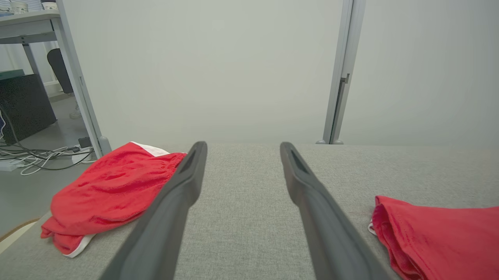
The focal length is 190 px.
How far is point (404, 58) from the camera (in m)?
0.623
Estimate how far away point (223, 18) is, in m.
0.620
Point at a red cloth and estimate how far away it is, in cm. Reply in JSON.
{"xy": [110, 195], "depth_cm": 27.2}
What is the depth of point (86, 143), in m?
1.233
